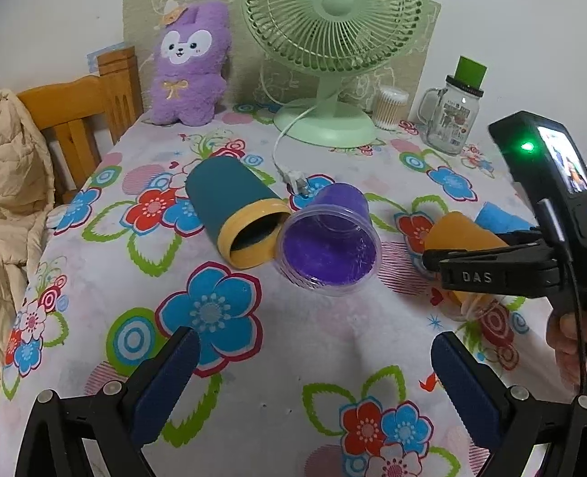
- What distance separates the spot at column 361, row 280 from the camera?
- 21.5 cm
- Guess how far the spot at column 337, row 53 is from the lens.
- 27.5 cm
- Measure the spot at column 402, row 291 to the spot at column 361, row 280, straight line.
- 4.7 cm
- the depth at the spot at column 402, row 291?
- 23.1 cm
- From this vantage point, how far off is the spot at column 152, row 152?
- 35.8 cm
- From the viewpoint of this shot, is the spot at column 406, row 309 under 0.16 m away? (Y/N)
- N
